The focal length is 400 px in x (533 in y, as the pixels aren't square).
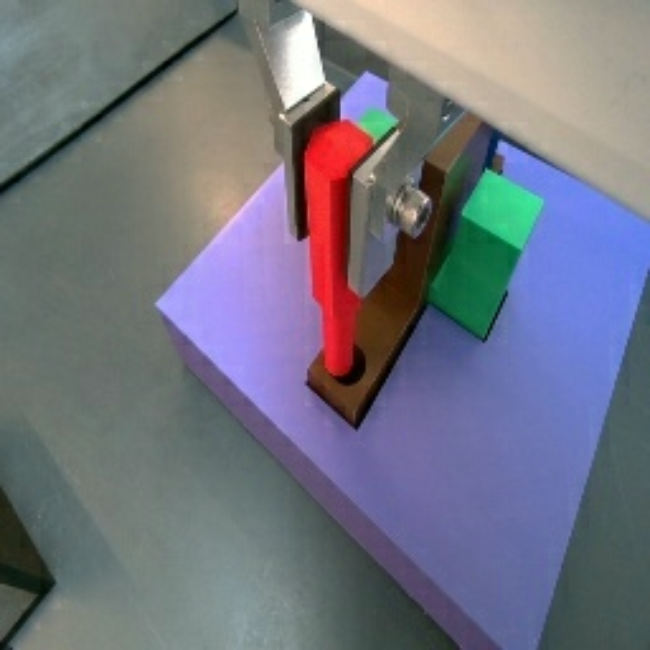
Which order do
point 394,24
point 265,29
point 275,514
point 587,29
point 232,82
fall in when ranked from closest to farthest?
point 587,29, point 394,24, point 265,29, point 275,514, point 232,82

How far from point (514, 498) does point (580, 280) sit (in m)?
0.117

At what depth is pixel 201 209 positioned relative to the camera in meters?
0.345

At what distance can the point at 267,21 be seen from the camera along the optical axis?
116mm

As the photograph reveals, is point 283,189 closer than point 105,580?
No

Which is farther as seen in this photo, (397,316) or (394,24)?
(397,316)

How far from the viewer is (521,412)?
20.1 centimetres

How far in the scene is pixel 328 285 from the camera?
0.158 meters

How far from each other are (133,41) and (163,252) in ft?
0.716

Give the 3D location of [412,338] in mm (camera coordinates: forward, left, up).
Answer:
(221, -53, -6)

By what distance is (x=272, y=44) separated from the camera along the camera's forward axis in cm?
12.2

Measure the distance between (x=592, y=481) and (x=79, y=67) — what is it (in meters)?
0.510

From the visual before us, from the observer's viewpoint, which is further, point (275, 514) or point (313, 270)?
point (275, 514)

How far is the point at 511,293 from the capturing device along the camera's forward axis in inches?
9.16

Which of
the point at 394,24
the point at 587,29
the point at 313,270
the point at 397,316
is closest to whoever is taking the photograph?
the point at 587,29

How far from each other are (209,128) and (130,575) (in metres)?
0.305

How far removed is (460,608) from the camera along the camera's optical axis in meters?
0.166

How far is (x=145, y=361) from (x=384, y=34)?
25.3 centimetres

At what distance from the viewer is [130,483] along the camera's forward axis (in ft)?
0.807

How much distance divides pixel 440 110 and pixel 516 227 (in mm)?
103

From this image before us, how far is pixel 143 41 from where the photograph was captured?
1.398 ft

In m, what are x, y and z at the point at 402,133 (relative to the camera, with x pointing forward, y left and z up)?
(0.110, -0.024, 0.040)

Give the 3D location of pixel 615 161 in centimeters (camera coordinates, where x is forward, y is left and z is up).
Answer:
(5.8, -4.4, 1.8)
